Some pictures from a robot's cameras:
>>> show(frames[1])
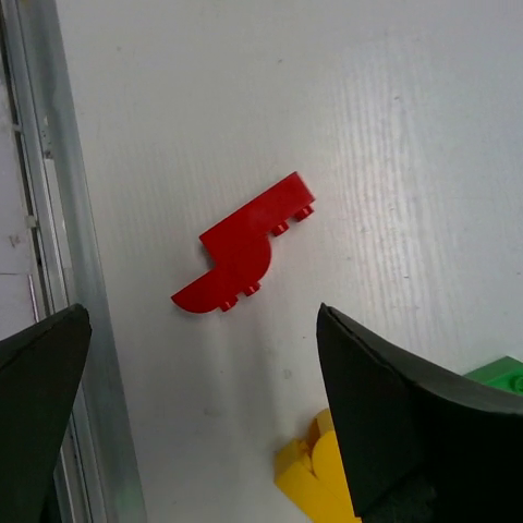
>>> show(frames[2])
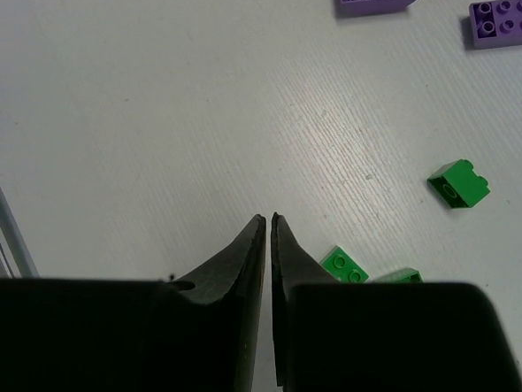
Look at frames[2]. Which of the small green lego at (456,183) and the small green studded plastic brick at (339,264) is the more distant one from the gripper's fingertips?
The small green lego.
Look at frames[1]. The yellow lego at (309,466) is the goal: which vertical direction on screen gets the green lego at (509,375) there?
Down.
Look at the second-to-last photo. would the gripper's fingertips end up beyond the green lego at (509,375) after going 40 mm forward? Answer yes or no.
Yes.
